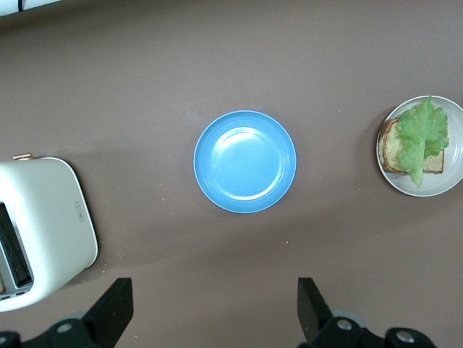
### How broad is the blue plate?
7.8 inches

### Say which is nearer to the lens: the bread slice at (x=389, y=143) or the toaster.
the toaster

